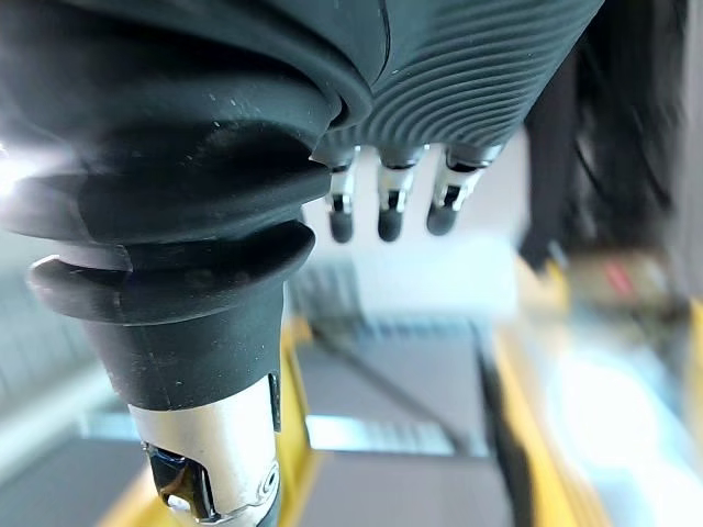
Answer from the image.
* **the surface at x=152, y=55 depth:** 1.5 inches
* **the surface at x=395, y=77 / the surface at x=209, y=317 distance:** 2.4 inches
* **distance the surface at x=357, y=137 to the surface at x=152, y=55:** 2.5 inches
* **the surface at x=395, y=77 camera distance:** 2.7 inches
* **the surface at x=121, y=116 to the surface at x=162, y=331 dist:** 1.5 inches
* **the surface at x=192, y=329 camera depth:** 2.6 inches
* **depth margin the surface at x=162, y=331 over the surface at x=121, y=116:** 0.9 inches
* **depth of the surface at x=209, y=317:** 2.6 inches
